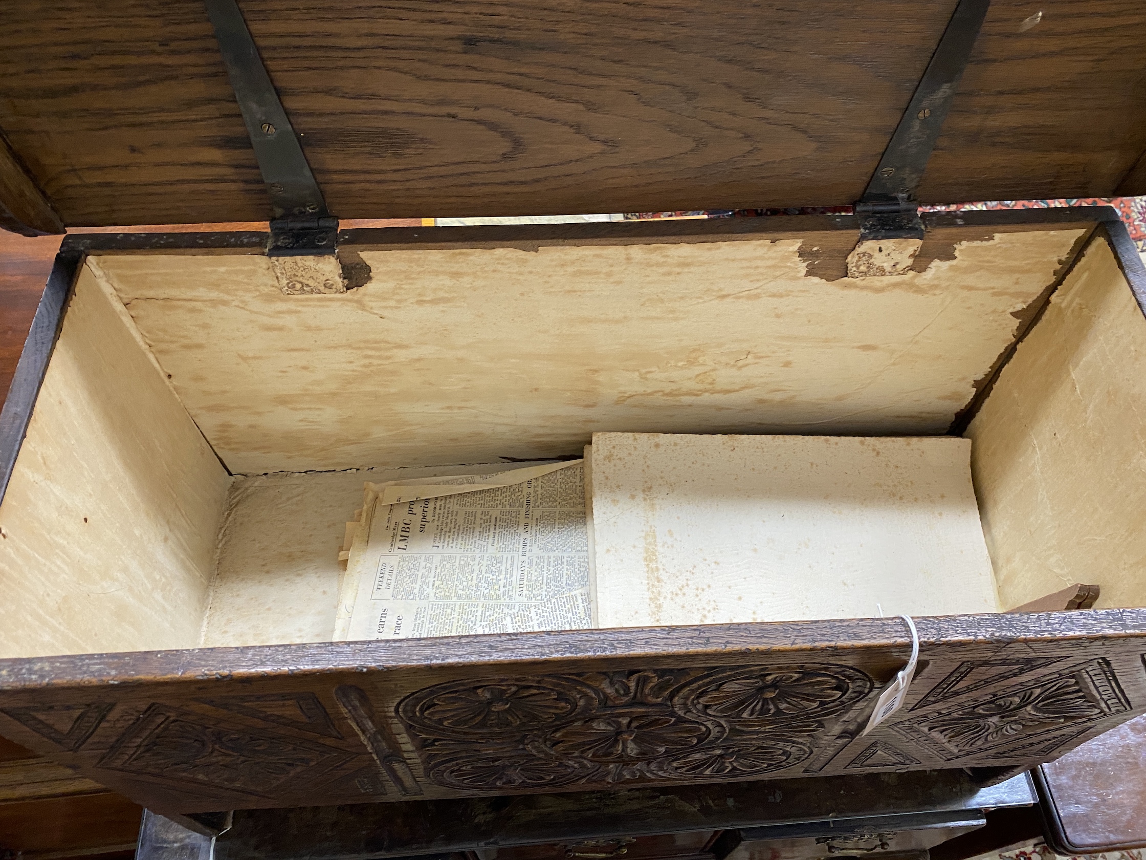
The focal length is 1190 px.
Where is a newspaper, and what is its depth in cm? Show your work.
Location: (470, 556)
Opposite edges: (344, 581), (585, 533)
Apparent size = √((585 - 344)² + (581 - 533)²) = 246 px
Actual size ≈ 23.6 cm
Depth = focal length · actual size / apparent size = 1190 · 23.6 / 246 = 114.2 cm
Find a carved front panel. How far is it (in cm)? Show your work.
Location: (628, 725)
Opposite edges: (415, 738), (869, 690)
Apparent size = √((869 - 415)² + (738 - 690)²) = 457 px
Actual size ≈ 33.0 cm
Depth = focal length · actual size / apparent size = 1190 · 33.0 / 457 = 85.9 cm
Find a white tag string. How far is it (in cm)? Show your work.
Location: (898, 684)
Opposite edges: (865, 734), (915, 623)
Apparent size = √((915 - 865)² + (734 - 623)²) = 122 px
Actual size ≈ 8.5 cm
Depth = focal length · actual size / apparent size = 1190 · 8.5 / 122 = 82.9 cm
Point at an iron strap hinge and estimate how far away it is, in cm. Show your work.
Location: (303, 236)
Opposite edges: (270, 240), (337, 232)
Apparent size = √((337 - 270)² + (240 - 232)²) = 67 px
Actual size ≈ 5.7 cm
Depth = focal length · actual size / apparent size = 1190 · 5.7 / 67 = 101.2 cm
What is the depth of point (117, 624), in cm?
100.4
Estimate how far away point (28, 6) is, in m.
0.844
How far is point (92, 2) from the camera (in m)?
0.845
